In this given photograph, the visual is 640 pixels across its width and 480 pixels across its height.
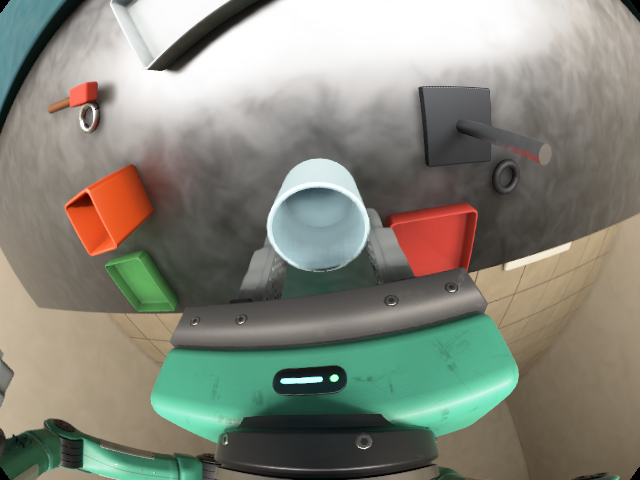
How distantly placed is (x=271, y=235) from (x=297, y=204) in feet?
0.17

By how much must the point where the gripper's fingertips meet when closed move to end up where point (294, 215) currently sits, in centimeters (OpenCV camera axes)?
(-2.2, -1.1, 1.5)

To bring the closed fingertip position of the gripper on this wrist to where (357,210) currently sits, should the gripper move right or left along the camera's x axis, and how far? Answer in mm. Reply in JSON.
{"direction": "right", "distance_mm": 22}

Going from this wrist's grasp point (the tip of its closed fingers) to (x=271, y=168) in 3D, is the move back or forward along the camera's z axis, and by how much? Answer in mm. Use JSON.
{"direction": "forward", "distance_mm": 85}

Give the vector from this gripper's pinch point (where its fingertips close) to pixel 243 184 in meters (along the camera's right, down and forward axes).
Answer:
(-0.092, -0.057, 0.095)

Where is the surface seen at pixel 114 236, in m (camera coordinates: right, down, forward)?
(-0.234, -0.004, 0.197)

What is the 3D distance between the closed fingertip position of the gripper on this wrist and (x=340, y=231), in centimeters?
1.2

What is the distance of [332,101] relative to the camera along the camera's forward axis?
211 millimetres

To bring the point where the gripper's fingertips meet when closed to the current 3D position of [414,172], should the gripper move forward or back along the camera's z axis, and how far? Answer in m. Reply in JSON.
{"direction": "forward", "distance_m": 0.085}

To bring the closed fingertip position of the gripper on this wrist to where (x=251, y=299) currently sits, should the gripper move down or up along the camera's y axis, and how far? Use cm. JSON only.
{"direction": "down", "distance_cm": 3.4}

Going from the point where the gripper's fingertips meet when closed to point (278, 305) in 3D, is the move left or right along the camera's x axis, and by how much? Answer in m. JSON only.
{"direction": "left", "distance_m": 0.017}

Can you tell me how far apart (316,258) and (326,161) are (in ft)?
0.21

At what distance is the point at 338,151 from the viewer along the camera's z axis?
240 mm

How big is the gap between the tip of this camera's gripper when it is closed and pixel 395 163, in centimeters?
13.8

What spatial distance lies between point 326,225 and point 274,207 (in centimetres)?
7.1

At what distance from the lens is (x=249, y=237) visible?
29.9 cm

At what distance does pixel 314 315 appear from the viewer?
7.1 cm

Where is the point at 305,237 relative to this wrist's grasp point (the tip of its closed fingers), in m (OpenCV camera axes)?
(-0.013, 0.006, 0.003)

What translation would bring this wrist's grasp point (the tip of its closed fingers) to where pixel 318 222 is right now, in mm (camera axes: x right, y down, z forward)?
(-4, -6, 18)

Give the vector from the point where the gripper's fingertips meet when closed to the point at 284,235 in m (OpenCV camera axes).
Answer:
(-0.025, 0.005, -0.015)
